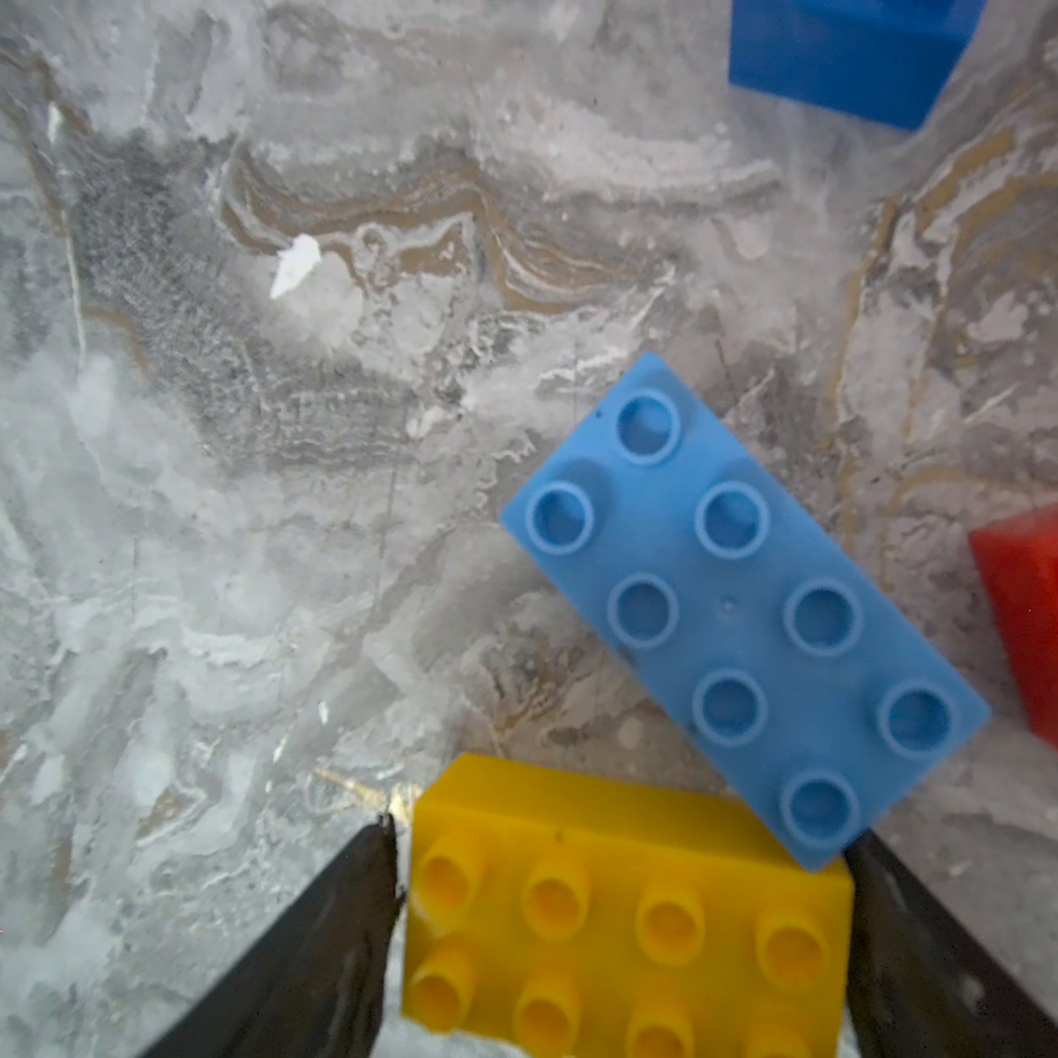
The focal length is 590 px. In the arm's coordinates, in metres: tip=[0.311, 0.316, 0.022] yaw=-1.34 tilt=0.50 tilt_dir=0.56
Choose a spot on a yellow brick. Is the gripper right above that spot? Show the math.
Yellow brick: pixel (622, 927)
Going straight down, the gripper lands at: (619, 859)
Offset right in the image ≈ 0.004 m
Offset up in the image ≈ -0.002 m
Image right, in the arm's axes = (cos(yaw), sin(yaw)) = (cos(-1.34), sin(-1.34)) = (0.229, -0.973)
Image up, in the arm's axes = (-sin(yaw), cos(yaw)) = (0.973, 0.229)
Move = offset right · image right + offset up · image up = 0.004 · (0.229, -0.973) + (-0.002) · (0.973, 0.229) = (-0.001, -0.004) m
Target = tip + move = (0.311, 0.316) + (-0.001, -0.004) = (0.310, 0.312) m
Distance to move = √((-0.001)² + (-0.004)²) = 0.004 m
Lined up (within 0.02 m)? 0.004 < 0.02, so yes
